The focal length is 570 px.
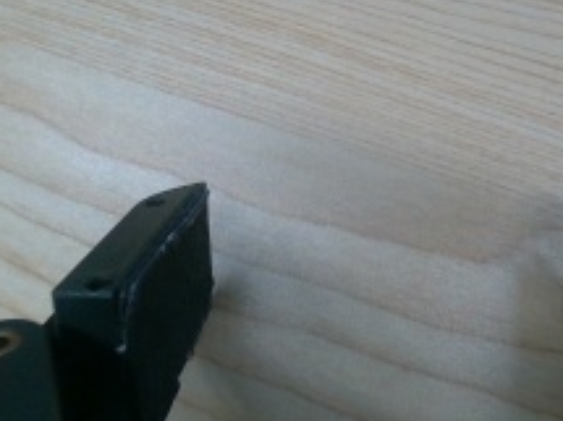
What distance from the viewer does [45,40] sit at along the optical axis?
14.2 centimetres

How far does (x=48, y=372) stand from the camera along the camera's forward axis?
61 mm

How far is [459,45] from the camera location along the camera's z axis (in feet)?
0.429

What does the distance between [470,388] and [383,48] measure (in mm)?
79

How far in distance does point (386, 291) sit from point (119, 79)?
0.078 metres

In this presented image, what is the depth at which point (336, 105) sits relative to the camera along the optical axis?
12.6 cm

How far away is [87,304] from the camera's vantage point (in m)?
0.065

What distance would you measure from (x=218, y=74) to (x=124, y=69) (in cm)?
2.2

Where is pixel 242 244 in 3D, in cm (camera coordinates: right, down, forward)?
(-0.7, 0.7, 11.2)

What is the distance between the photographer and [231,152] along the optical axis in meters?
0.122

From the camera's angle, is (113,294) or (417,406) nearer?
(113,294)

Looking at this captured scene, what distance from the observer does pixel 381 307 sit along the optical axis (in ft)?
0.338

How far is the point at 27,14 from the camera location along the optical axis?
0.484 feet

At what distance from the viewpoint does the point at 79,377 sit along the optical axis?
0.068m

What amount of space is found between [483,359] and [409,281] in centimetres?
1.9

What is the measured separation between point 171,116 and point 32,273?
43 millimetres

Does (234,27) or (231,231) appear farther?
(234,27)

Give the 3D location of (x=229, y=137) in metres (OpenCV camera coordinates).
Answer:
(-0.011, -0.016, 0.124)

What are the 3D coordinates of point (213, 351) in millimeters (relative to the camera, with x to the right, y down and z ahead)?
(-12, 25, 102)

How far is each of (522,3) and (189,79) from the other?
3.29 inches

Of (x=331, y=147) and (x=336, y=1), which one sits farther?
(x=336, y=1)

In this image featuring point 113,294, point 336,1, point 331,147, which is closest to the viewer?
point 113,294

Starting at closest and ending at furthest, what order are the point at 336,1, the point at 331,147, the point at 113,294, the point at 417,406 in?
1. the point at 113,294
2. the point at 417,406
3. the point at 331,147
4. the point at 336,1
